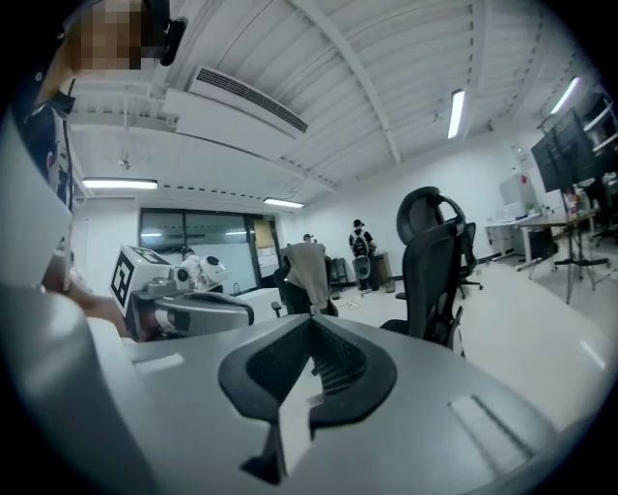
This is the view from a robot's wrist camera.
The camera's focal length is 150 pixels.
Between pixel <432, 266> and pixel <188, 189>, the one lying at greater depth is pixel <188, 189>.
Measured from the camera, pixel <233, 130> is 4.1 ft away.
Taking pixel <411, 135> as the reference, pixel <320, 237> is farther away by 7.3 ft.
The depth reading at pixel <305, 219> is 15.5 ft.
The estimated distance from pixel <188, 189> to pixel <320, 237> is 11.7 ft.
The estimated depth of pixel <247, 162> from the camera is 7.4 ft.
